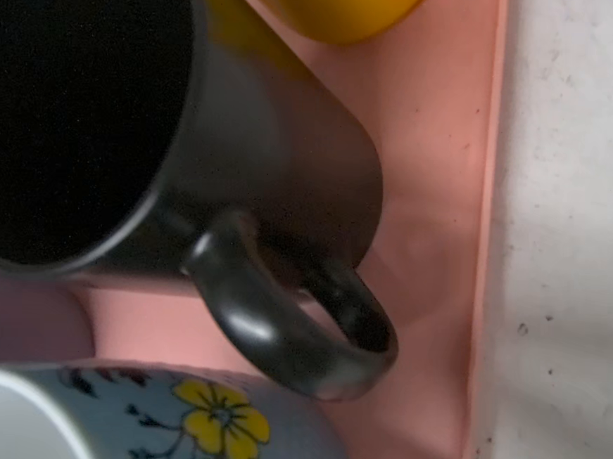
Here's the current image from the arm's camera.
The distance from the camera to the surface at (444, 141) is 16.8 centimetres.
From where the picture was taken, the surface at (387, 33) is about 18.7 centimetres away.
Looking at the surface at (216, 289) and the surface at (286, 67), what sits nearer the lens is the surface at (216, 289).
